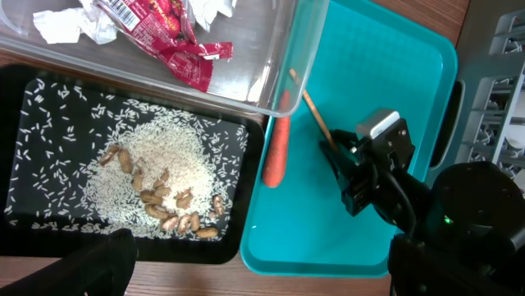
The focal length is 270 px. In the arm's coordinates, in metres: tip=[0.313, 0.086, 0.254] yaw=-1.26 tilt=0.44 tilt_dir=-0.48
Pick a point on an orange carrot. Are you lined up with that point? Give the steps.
Orange carrot: pixel (274, 171)
Where the gripper would land: (197, 145)
Error right in the picture ≈ 0.096 m
Error up in the picture ≈ -0.034 m
Picture right, in the arm's axes = (cos(yaw), sin(yaw)) = (cos(-1.26), sin(-1.26)) = (0.306, -0.952)
Picture up, in the arm's axes = (-sin(yaw), cos(yaw)) = (0.952, 0.306)
Move = error right × picture right + error up × picture up = 0.096 × (0.306, -0.952) + (-0.034) × (0.952, 0.306) = (-0.003, -0.102) m
New position = tip + move = (0.313, 0.086) + (-0.003, -0.102) = (0.310, -0.016) m
Length of the move = √((-0.003)² + (-0.102)²) = 0.102 m
Lined up (within 0.02 m)? 0.102 ≥ 0.02, so no
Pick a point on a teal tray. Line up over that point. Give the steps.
Teal tray: pixel (385, 66)
Where the gripper would land: (197, 145)
Error right in the picture ≈ 0.287 m
Error up in the picture ≈ 0.115 m
Picture right, in the arm's axes = (cos(yaw), sin(yaw)) = (cos(-1.26), sin(-1.26)) = (0.306, -0.952)
Picture up, in the arm's axes = (-sin(yaw), cos(yaw)) = (0.952, 0.306)
Move = error right × picture right + error up × picture up = 0.287 × (0.306, -0.952) + 0.115 × (0.952, 0.306) = (0.197, -0.238) m
New position = tip + move = (0.313, 0.086) + (0.197, -0.238) = (0.510, -0.152) m
Length of the move = √(0.197² + (-0.238)²) = 0.309 m
Lined up before the move (within 0.02 m)? 0.309 ≥ 0.02, so no
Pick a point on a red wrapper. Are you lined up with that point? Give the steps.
Red wrapper: pixel (153, 20)
Where the gripper would land: (197, 145)
Error right in the picture ≈ -0.044 m
Error up in the picture ≈ 0.134 m
Picture right, in the arm's axes = (cos(yaw), sin(yaw)) = (cos(-1.26), sin(-1.26)) = (0.306, -0.952)
Picture up, in the arm's axes = (-sin(yaw), cos(yaw)) = (0.952, 0.306)
Move = error right × picture right + error up × picture up = -0.044 × (0.306, -0.952) + 0.134 × (0.952, 0.306) = (0.114, 0.083) m
New position = tip + move = (0.313, 0.086) + (0.114, 0.083) = (0.427, 0.169) m
Length of the move = √(0.114² + 0.083²) = 0.141 m
Lined up (within 0.02 m)? 0.141 ≥ 0.02, so no
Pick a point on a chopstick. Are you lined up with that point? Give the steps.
Chopstick: pixel (314, 111)
Where the gripper would land: (197, 145)
Error right in the picture ≈ 0.162 m
Error up in the picture ≈ 0.044 m
Picture right, in the arm's axes = (cos(yaw), sin(yaw)) = (cos(-1.26), sin(-1.26)) = (0.306, -0.952)
Picture up, in the arm's axes = (-sin(yaw), cos(yaw)) = (0.952, 0.306)
Move = error right × picture right + error up × picture up = 0.162 × (0.306, -0.952) + 0.044 × (0.952, 0.306) = (0.091, -0.141) m
New position = tip + move = (0.313, 0.086) + (0.091, -0.141) = (0.404, -0.055) m
Length of the move = √(0.091² + (-0.141)²) = 0.168 m
Lined up (within 0.02 m)? 0.168 ≥ 0.02, so no
